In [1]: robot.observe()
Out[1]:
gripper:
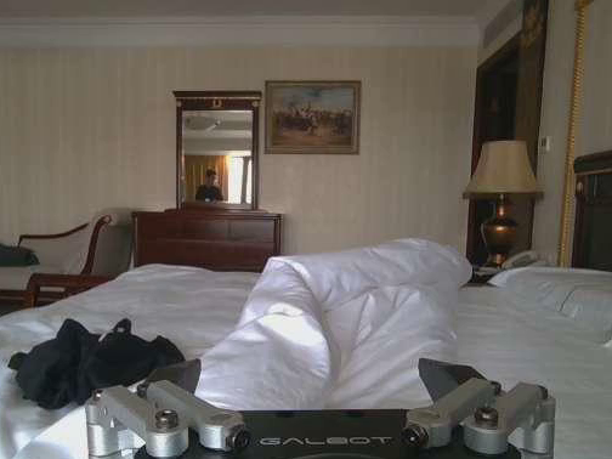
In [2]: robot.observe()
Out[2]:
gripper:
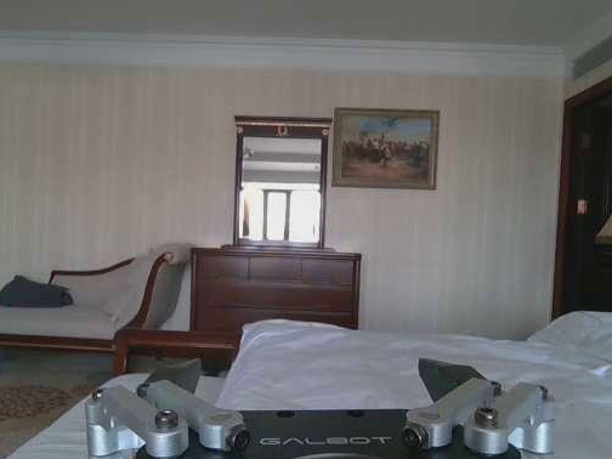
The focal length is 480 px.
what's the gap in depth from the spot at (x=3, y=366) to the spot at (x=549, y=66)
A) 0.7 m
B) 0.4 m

A

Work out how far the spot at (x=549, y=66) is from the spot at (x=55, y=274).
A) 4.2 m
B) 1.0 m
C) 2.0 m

A

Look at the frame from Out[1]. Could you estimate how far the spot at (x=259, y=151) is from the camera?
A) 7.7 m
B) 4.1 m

B

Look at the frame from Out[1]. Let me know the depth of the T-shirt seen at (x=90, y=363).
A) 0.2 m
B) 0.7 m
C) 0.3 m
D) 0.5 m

B

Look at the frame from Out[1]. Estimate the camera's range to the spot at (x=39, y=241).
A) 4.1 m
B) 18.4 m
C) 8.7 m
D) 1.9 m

A

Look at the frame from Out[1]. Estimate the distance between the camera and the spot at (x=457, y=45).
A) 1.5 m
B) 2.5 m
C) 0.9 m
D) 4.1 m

D

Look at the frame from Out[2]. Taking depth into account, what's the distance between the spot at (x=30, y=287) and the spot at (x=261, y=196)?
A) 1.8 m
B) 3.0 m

A

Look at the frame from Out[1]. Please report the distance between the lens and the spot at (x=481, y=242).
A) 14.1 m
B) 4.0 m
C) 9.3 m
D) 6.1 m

B

